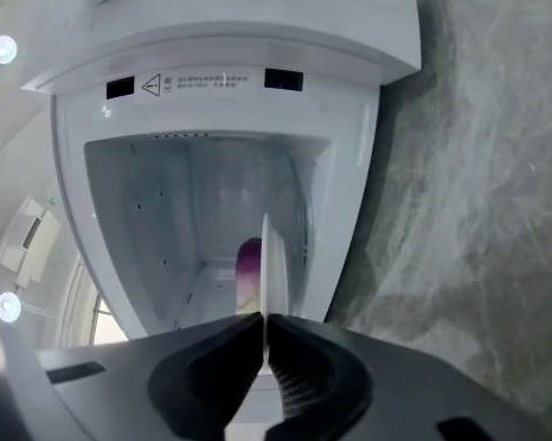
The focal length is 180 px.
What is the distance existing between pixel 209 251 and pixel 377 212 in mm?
342

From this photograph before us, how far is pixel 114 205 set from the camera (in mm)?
123

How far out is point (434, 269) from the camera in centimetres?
7.8

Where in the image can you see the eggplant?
(248, 267)

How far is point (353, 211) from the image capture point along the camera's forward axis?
0.413 feet

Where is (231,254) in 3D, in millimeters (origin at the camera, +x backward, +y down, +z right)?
(-383, 74, -98)

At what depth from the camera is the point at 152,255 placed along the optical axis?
0.19m

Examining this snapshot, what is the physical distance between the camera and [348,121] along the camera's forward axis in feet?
0.34

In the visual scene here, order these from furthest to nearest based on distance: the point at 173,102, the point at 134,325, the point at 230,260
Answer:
the point at 230,260 → the point at 134,325 → the point at 173,102

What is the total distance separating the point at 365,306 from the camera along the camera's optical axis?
13.5cm

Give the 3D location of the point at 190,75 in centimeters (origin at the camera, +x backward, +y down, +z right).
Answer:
(-8.2, -8.4, -4.8)

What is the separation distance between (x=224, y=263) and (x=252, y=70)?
36.2 cm

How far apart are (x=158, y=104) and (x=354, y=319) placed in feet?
0.74

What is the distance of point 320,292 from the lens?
0.517 ft

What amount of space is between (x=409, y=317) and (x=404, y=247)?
0.04 m

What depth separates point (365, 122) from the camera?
10.3 cm

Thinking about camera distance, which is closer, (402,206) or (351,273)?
(402,206)

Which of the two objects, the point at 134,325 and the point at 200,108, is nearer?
the point at 200,108
